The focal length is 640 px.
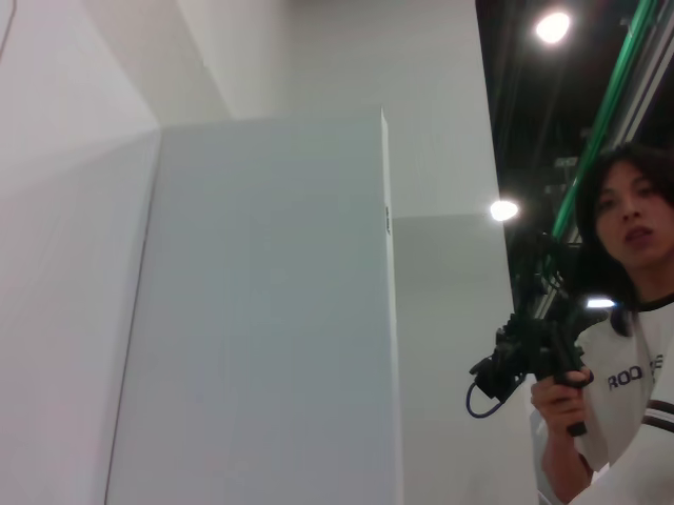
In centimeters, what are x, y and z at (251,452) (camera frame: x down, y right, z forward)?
(25.1, -10.0, 81.7)

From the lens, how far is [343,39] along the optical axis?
236.9 centimetres

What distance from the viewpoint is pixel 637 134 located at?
9.822 ft

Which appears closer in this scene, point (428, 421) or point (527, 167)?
point (428, 421)

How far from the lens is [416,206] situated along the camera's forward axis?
203.8cm

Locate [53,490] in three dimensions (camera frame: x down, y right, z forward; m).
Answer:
(0.258, -0.302, 0.707)

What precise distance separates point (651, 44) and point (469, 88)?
0.99 metres

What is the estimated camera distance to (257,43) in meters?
1.85

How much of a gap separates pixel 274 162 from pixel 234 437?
42.3cm

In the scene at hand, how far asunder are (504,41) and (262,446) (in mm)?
3595

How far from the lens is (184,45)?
1233 millimetres

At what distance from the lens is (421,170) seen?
208.8cm

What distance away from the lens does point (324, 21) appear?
2.42 meters

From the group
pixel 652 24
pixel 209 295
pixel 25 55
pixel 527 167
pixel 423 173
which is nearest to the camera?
pixel 25 55

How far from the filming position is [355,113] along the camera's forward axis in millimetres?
1037

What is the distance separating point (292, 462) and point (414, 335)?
1105mm

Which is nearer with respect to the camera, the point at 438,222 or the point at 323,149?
the point at 323,149
